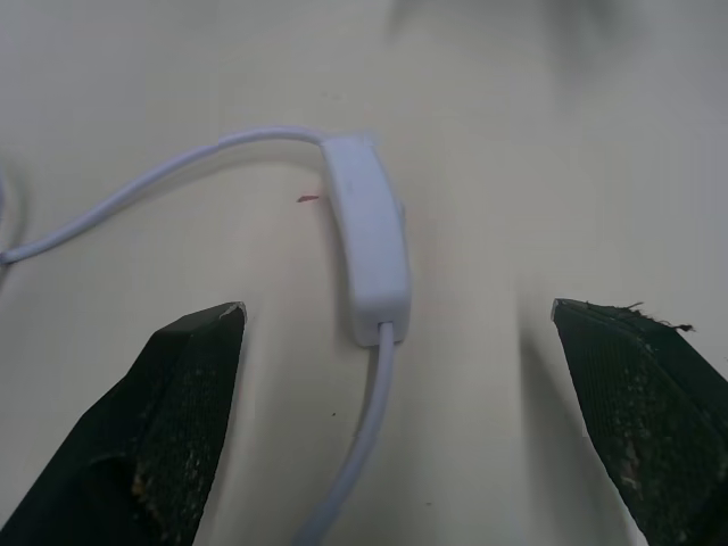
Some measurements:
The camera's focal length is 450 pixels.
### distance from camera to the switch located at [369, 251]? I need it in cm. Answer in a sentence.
Seen from the camera, the switch located at [369, 251] lies at a depth of 10.4 centimetres.

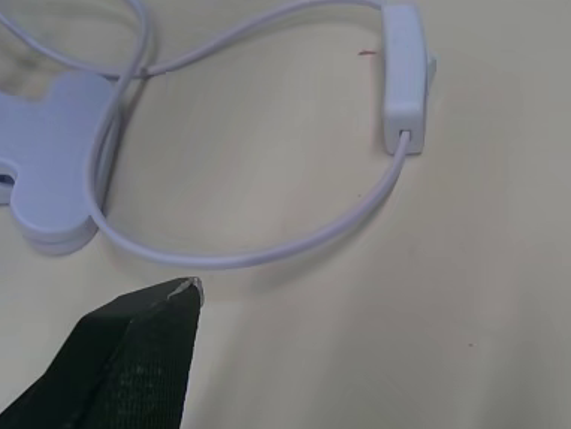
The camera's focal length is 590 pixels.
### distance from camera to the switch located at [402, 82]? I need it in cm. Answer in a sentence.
Seen from the camera, the switch located at [402, 82] lies at a depth of 19.6 centimetres.

